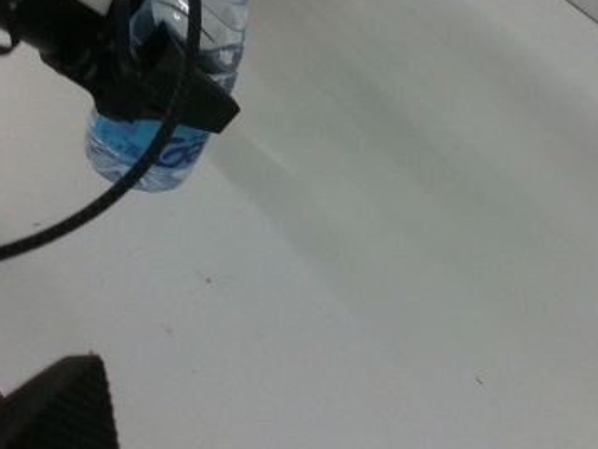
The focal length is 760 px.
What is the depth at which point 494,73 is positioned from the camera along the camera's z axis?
615mm

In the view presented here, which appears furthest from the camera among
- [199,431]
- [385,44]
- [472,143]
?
[385,44]

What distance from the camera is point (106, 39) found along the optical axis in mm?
370

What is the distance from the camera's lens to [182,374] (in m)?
0.49

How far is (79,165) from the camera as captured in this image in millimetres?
577

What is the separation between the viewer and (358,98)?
1.977ft

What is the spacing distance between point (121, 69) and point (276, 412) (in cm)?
23.3

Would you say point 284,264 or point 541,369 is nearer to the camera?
point 541,369

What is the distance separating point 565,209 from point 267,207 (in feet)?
0.72

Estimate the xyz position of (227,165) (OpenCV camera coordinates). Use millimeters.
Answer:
(-53, -44, 573)

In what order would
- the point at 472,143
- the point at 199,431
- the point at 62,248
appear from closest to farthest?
the point at 199,431, the point at 62,248, the point at 472,143

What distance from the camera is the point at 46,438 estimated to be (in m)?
0.10

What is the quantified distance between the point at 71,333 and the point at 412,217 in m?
0.24

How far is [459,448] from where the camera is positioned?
460 mm

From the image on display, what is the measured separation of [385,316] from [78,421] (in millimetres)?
406

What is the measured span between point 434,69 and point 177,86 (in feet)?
0.98

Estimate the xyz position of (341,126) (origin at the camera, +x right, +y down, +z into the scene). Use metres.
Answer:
(0.033, -0.076, 0.588)

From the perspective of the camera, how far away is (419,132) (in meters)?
0.58

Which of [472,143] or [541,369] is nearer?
[541,369]

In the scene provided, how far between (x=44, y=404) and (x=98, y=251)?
446 mm

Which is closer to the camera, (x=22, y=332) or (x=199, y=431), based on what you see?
(x=199, y=431)

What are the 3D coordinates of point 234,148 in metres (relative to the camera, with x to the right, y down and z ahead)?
(-0.049, -0.057, 0.581)

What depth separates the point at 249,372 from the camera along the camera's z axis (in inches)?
19.30
